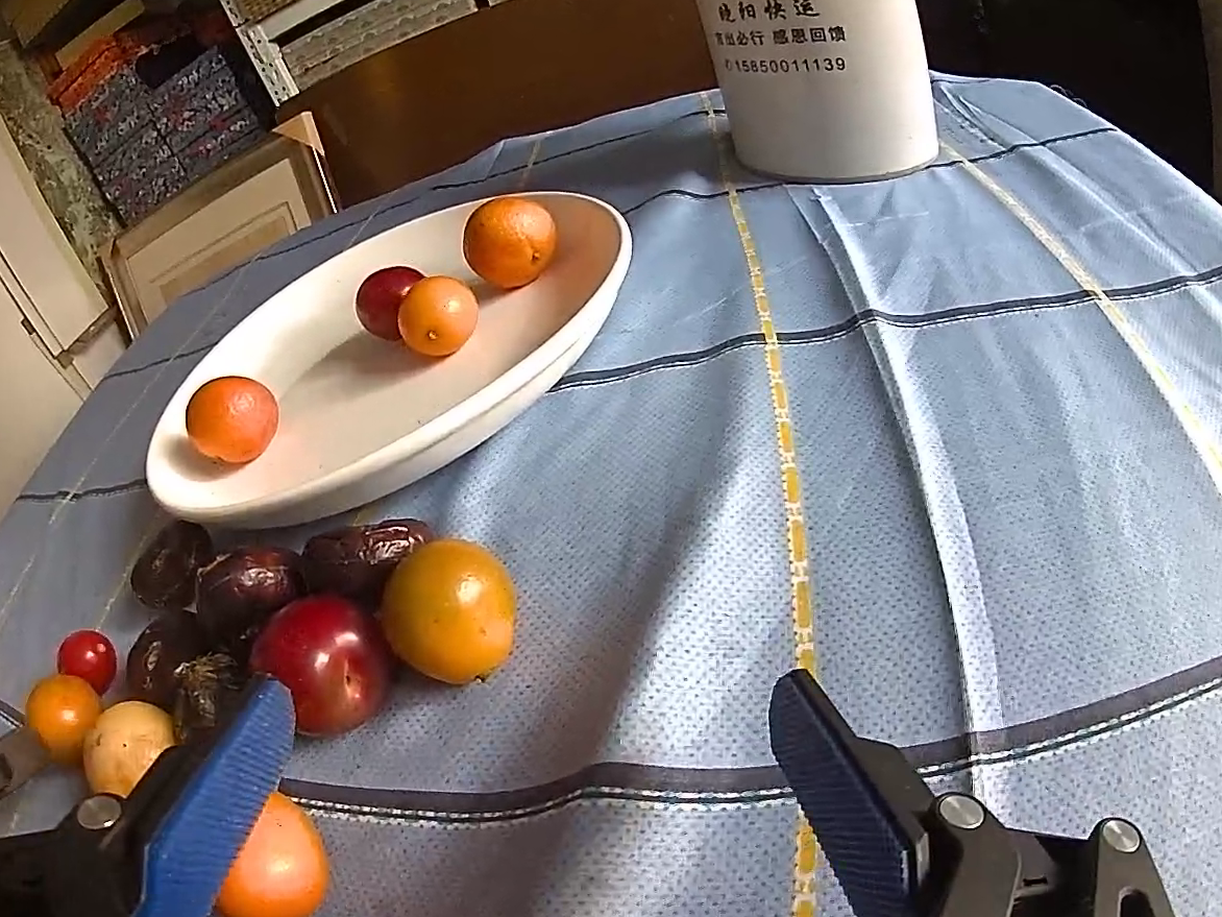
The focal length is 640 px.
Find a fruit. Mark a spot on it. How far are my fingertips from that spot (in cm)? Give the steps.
Where the fingertips would meet: at (540, 680), depth ≈ 12.9 cm
Fruit: at (447, 612), depth ≈ 15.6 cm
Forward = object depth − fingertip depth = 15.6 − 12.9 = 2.7 cm
Right of the fingertips ≈ -2.3 cm
Down from the fingertips ≈ -0.9 cm
Straight-line distance = √(forward² + right² + down²) = √(2.7² + (-2.3)² + (-0.9)²) = 3.7 cm
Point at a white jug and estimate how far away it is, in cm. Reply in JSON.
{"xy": [802, 2], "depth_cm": 23.7}
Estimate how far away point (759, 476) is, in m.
0.186
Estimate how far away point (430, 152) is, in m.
1.062
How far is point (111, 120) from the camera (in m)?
1.079
